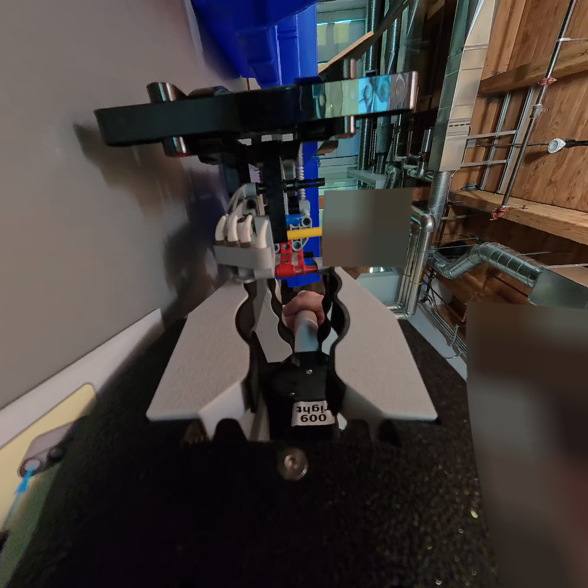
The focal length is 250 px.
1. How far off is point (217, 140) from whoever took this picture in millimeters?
83 millimetres.
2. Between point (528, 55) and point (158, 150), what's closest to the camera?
Point (158, 150).
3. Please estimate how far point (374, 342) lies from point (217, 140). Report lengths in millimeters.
87 millimetres.
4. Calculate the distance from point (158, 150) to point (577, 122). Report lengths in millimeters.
3814 millimetres.
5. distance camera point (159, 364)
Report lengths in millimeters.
76 millimetres.
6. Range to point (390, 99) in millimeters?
73 millimetres.
